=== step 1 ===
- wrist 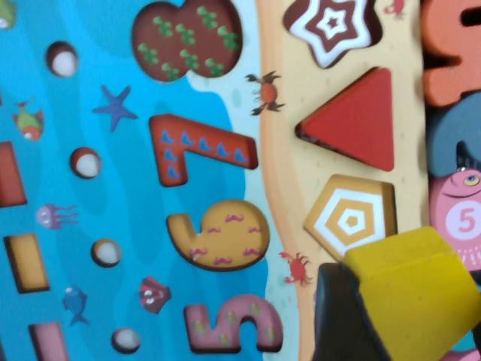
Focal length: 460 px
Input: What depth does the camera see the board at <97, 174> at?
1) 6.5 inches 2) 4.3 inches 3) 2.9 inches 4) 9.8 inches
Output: 1
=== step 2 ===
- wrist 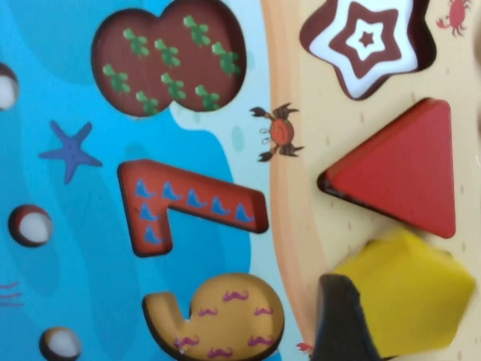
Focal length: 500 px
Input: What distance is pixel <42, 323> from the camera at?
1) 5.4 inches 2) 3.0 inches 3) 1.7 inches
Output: 1
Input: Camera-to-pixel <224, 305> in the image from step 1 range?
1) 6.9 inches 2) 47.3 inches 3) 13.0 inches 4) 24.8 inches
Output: 1
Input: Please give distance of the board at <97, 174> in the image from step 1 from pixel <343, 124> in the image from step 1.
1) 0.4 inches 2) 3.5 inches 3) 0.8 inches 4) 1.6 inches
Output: 2
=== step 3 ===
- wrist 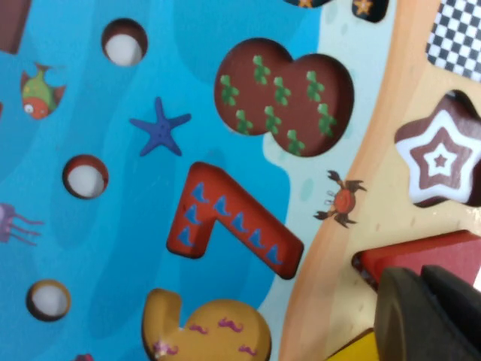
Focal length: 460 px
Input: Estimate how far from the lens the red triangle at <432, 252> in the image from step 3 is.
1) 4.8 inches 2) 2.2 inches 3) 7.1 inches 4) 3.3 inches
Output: 1
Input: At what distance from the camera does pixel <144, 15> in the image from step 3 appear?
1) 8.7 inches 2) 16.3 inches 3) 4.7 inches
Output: 3
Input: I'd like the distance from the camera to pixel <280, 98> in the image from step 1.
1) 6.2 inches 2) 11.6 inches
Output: 1
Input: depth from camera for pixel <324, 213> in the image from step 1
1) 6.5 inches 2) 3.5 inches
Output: 1
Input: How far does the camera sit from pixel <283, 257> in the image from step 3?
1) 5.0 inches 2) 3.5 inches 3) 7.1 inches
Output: 1
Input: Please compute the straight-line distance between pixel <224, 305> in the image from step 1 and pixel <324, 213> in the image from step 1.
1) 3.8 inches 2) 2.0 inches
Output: 2
